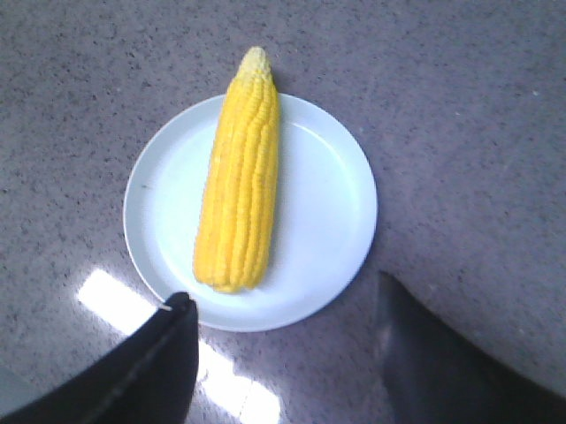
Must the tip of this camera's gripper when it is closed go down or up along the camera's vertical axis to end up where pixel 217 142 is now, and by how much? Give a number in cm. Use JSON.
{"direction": "up", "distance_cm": 7.3}

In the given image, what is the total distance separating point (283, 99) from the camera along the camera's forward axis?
0.34 m

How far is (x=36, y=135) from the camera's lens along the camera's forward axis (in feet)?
1.18

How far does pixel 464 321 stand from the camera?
0.31 m

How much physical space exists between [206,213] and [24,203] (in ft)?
0.52

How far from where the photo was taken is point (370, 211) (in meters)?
0.32

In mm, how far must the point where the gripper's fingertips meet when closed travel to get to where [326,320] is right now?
205

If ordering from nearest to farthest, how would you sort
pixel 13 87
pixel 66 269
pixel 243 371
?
pixel 243 371
pixel 66 269
pixel 13 87

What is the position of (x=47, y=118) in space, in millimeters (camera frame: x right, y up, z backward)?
(-192, 69, -363)

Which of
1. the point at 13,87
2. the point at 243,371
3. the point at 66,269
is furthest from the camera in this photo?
the point at 13,87

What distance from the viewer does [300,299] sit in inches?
12.11

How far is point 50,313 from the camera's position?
319mm

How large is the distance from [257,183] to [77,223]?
0.15 m

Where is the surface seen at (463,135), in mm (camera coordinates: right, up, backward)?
(147, 53, -350)

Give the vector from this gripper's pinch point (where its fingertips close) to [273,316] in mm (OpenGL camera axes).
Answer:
(-8, -48, -187)

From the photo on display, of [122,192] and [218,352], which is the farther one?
[122,192]

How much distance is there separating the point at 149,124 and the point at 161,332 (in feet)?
0.97

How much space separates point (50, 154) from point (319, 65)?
23.2cm

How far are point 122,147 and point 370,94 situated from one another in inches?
8.16

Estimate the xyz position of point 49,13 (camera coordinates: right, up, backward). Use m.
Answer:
(-0.206, 0.168, -0.391)

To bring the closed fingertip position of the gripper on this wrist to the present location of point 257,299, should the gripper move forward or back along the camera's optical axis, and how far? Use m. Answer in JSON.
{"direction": "forward", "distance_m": 0.196}

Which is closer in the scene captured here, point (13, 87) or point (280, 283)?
point (280, 283)

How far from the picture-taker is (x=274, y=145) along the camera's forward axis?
0.31 m

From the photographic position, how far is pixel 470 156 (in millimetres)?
345

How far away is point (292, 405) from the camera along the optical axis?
0.979 ft

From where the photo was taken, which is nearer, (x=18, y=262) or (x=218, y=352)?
(x=218, y=352)

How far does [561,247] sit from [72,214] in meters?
0.37
